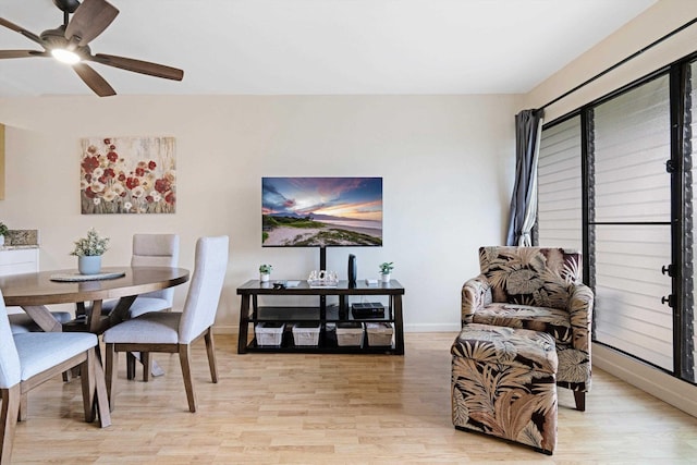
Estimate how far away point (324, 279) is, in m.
3.508
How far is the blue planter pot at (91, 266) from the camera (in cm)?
237.3
